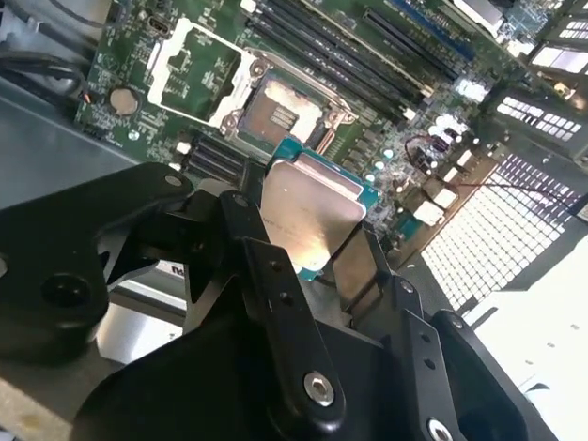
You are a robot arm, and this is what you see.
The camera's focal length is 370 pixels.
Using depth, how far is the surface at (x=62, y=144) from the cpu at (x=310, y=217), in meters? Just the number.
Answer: 0.23
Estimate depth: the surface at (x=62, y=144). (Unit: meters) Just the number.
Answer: 0.28
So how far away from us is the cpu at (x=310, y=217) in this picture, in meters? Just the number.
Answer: 0.15
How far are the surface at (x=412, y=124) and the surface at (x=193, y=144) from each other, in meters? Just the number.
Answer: 0.18
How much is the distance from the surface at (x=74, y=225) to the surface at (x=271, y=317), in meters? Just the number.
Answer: 0.04
